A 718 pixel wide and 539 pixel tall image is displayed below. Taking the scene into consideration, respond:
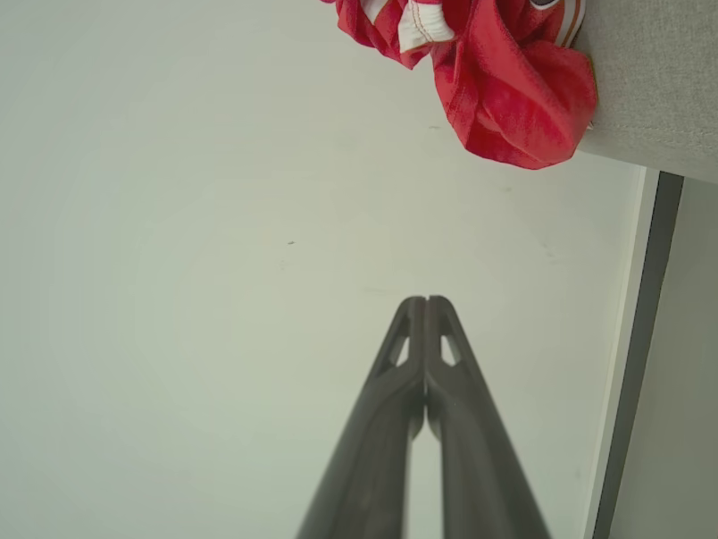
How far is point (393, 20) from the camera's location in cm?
28.6

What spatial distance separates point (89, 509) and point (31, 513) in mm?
108

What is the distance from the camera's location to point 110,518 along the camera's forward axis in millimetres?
887

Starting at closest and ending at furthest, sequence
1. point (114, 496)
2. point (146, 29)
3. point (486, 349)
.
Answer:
1. point (146, 29)
2. point (486, 349)
3. point (114, 496)

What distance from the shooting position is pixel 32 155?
0.655 metres

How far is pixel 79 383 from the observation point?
2.556 feet

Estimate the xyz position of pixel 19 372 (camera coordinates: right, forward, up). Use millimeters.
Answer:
(-538, 775, -166)

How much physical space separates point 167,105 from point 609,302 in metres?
0.724

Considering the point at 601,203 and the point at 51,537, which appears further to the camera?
the point at 51,537

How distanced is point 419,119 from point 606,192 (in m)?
0.309

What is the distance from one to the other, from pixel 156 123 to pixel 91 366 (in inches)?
16.01

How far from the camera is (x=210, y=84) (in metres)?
0.613

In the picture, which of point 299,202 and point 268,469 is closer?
point 299,202

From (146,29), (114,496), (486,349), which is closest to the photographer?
(146,29)

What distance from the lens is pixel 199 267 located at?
2.303 ft

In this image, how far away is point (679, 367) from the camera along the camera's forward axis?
64.3 cm

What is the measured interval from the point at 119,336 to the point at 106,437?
209 millimetres

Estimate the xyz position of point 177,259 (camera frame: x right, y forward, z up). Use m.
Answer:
(-0.264, 0.698, 0.013)

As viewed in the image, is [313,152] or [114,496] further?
[114,496]

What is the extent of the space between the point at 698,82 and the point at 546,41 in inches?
3.66

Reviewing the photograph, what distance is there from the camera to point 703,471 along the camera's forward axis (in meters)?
0.586

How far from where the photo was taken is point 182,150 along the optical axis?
25.37 inches

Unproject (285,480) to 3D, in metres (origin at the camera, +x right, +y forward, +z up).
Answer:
(-0.143, 0.845, -0.402)
